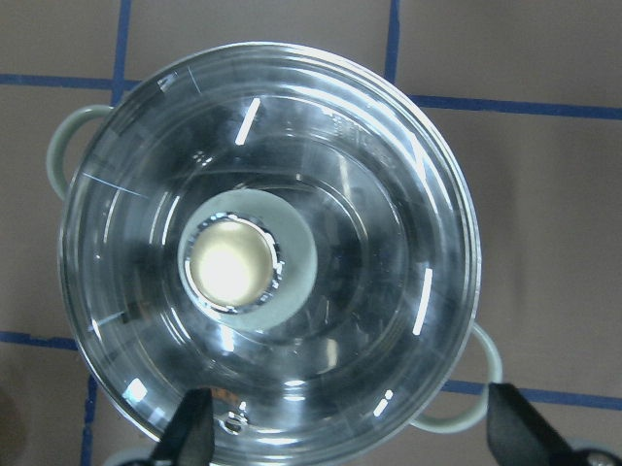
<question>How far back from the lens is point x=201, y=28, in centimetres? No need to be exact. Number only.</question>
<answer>41</answer>
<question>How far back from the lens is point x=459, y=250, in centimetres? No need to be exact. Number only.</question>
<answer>25</answer>
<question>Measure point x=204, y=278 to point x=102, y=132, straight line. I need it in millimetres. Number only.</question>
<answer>130</answer>
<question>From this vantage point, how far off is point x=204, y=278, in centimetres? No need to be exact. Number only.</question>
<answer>20</answer>
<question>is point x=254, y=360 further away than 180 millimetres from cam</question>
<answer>yep</answer>
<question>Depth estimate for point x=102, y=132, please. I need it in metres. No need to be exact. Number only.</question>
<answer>0.27</answer>
